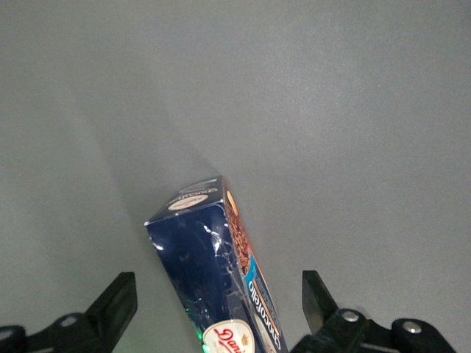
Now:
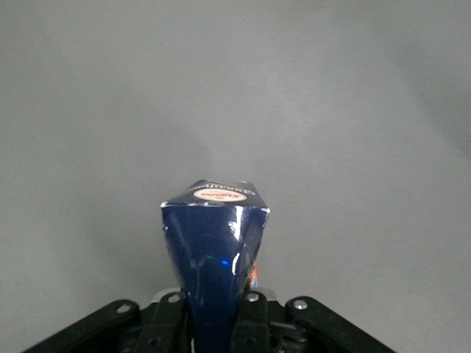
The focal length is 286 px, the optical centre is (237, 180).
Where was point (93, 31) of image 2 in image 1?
out of view
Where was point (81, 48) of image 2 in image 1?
out of view
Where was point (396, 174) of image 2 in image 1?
out of view
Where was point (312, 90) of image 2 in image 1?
[417, 43]
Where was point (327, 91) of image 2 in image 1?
[432, 47]
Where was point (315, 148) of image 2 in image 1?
[406, 110]
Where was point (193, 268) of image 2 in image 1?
on the gripper
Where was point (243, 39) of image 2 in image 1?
out of view
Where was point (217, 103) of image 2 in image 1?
[310, 38]
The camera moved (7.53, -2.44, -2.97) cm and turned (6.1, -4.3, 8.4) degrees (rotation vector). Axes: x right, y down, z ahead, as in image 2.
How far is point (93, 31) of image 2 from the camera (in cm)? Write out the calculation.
Match in image 1: out of view, so can't triangulate
Depth by eye ≈ 25.3 cm
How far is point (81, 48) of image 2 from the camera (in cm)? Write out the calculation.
Match in image 1: out of view, so can't triangulate
Depth by eye ≈ 25.3 cm
